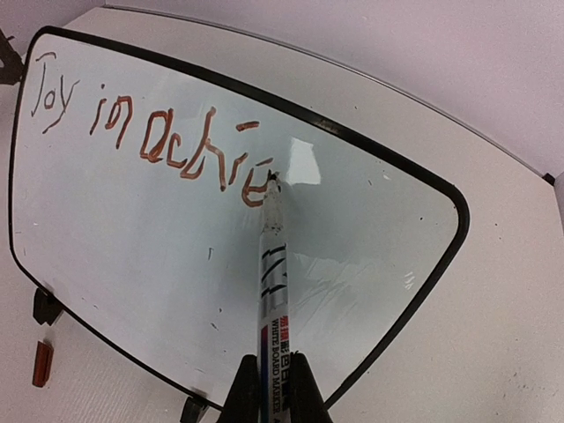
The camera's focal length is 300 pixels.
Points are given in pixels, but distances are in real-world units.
- d(the spot at pixel (230, 189), the spot at pixel (249, 335)): 8.6 cm
- d(the spot at pixel (381, 136), the spot at pixel (174, 111)): 33.6 cm
- d(the spot at pixel (313, 87), the spot at pixel (229, 208)): 35.2 cm
- nearest pick (the spot at pixel (381, 136), the spot at pixel (249, 335)): The spot at pixel (249, 335)
- camera proximity the spot at pixel (313, 87) vs the spot at pixel (230, 189): The spot at pixel (230, 189)
- estimated depth of the spot at pixel (205, 56): 43.9 cm
- sensor-to-spot at pixel (229, 208) distance: 14.8 cm
- the spot at pixel (174, 111) camera range: 14.0 cm
